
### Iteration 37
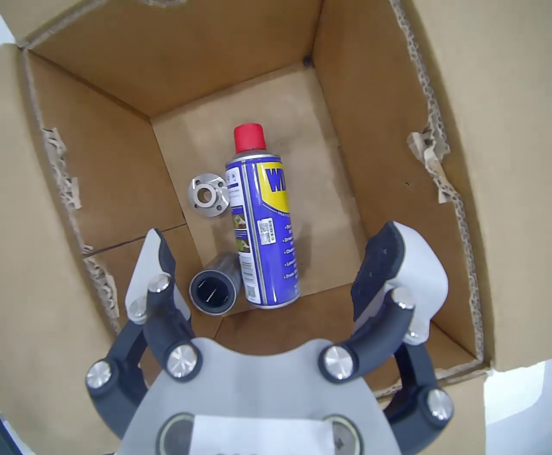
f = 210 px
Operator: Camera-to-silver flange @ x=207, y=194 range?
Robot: 266 millimeters.

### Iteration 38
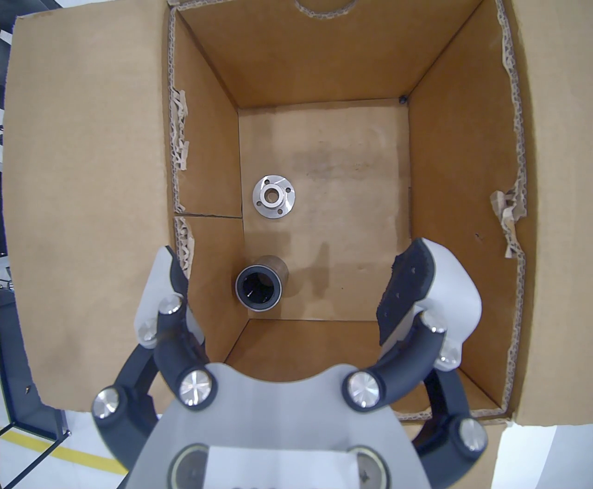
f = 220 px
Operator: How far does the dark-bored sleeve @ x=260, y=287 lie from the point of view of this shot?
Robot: Depth: 259 millimeters.
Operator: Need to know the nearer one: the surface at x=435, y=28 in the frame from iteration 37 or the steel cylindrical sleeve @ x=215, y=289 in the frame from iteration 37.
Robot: The surface at x=435, y=28 in the frame from iteration 37 is in front.
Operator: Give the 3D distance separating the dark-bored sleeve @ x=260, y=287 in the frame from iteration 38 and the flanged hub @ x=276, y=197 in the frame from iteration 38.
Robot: roughly 117 millimeters
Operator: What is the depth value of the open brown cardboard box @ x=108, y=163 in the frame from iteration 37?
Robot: Close to 175 millimeters.
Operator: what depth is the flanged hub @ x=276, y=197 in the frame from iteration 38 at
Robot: 293 millimeters.
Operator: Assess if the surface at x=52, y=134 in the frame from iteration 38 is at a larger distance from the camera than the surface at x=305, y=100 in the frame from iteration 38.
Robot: no
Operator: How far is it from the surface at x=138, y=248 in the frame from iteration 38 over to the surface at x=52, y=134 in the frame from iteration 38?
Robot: 98 millimeters
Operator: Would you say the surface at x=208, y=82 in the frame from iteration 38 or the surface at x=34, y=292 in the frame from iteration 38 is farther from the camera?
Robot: The surface at x=208, y=82 in the frame from iteration 38 is deeper.
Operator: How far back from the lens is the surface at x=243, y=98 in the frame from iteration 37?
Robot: It's about 251 millimeters away.
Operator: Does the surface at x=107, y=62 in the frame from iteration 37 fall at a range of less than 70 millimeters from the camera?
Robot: no
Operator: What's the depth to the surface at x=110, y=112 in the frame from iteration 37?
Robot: The depth is 195 millimeters.
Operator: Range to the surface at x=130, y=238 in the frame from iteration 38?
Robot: Looks like 148 millimeters.
